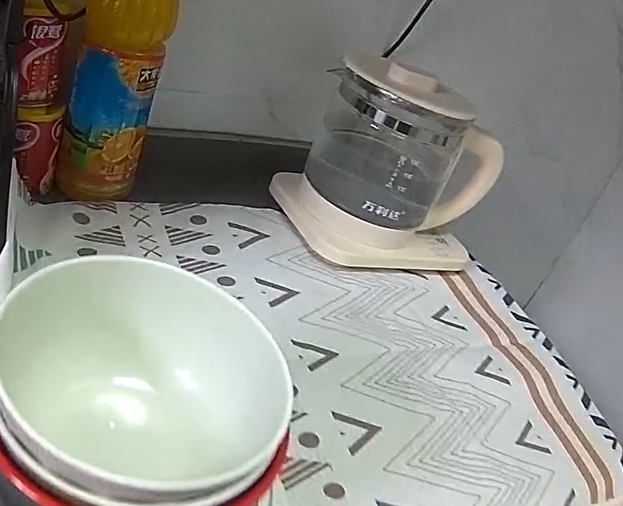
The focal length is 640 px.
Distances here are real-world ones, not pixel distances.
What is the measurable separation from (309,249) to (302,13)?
0.273 m

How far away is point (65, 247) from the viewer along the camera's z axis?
54.2 cm

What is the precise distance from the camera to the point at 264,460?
0.278 metres

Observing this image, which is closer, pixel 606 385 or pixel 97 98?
pixel 97 98

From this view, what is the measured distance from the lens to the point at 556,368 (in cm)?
68.8

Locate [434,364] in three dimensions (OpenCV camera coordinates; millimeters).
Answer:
(121, 104, 603)

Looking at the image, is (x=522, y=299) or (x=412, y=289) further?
(x=522, y=299)

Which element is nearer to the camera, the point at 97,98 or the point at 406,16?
the point at 97,98

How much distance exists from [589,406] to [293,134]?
1.585ft

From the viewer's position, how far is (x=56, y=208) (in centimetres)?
57.6

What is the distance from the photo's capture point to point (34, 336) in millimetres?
303

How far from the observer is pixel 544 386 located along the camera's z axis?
0.653 m

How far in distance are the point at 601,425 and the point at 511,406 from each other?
143 mm

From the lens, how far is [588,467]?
0.580 metres

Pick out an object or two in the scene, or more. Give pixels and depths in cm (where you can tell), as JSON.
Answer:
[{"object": "orange juice bottle", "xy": [120, 70], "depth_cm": 53.9}, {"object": "patterned cloth", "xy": [425, 379], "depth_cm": 57.9}, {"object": "glass kettle", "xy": [399, 156]}, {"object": "pale green bowl", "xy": [137, 379], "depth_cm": 35.3}]

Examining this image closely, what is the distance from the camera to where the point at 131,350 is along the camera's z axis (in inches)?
13.94

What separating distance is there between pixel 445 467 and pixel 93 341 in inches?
12.29

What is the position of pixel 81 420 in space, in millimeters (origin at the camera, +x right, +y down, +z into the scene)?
(-126, 90, 324)
